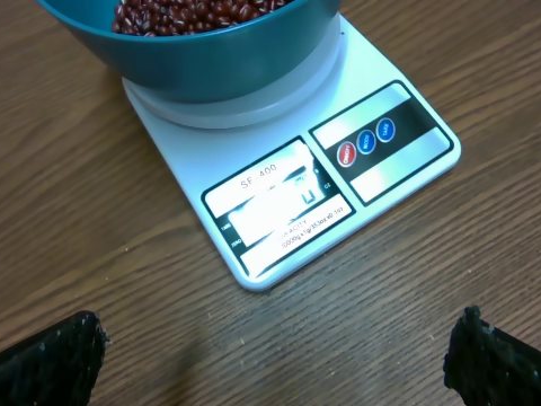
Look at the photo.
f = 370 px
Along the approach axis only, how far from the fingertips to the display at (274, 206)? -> 110 mm
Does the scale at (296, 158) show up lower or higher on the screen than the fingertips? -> higher
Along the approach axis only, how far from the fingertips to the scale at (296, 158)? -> 130 mm
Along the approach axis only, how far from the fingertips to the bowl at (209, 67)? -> 99 mm
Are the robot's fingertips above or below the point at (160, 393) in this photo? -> above
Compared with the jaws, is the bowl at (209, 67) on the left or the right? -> left
